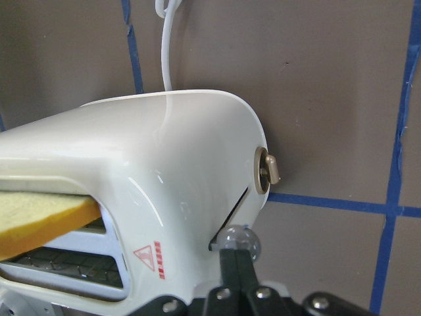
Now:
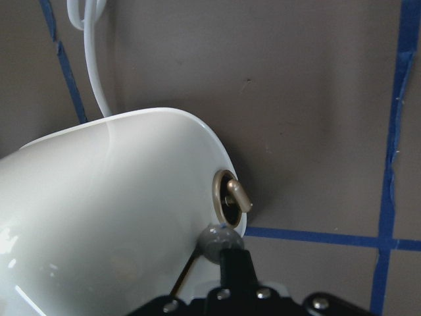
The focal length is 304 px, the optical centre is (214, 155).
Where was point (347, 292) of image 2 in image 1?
[356, 257]
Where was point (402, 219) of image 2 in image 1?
[406, 188]
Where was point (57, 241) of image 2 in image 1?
[155, 147]
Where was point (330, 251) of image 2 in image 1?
[343, 217]
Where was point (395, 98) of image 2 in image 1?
[405, 82]
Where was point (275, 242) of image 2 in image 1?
[295, 208]
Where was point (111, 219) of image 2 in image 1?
[189, 141]
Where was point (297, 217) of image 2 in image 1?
[316, 185]
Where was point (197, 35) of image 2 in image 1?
[248, 25]
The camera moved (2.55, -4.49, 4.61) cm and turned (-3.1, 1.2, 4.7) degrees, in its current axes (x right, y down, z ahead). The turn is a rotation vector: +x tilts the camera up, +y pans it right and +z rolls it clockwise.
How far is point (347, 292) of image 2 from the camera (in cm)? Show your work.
In image 1: (356, 257)
Lens distortion: small
Corrected for the turn = (356, 257) rotated by (3.1, -1.2, -4.7) degrees = (353, 227)
Disparity in y = 227 − 292 = -65 px
Pixels from centre = 227 − 155 = 72 px
Depth = (focal length × move down − pixels from centre × move ahead) ÷ disparity = (304 × (-4.49) − 72 × 4.61) ÷ (-65) = (-1364.96 − 331.92) ÷ (-65) = -1696.88 ÷ (-65) = 26.1 cm
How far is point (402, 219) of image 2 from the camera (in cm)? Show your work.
In image 1: (406, 188)
Lens distortion: small
Corrected for the turn = (406, 188) rotated by (3.1, -1.2, -4.7) degrees = (398, 156)
Disparity in y = 156 − 219 = -63 px
Pixels from centre = 156 − 155 = 1 px
Depth = (focal length × move down − pixels from centre × move ahead) ÷ disparity = (304 × (-4.49) − 1 × 4.61) ÷ (-63) = (-1364.96 − 4.61) ÷ (-63) = -1369.57 ÷ (-63) = 21.7 cm
